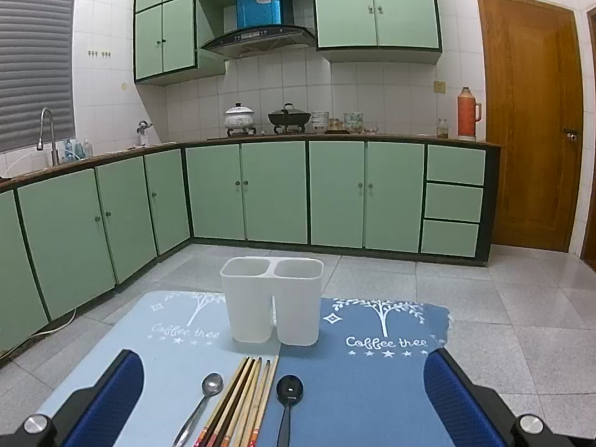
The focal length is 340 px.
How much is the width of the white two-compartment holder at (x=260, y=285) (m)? 0.141 metres
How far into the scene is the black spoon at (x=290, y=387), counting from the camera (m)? 0.421 metres
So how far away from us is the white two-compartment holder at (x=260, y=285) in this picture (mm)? 488 millimetres
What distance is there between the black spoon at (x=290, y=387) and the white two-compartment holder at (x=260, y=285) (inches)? 6.0 inches
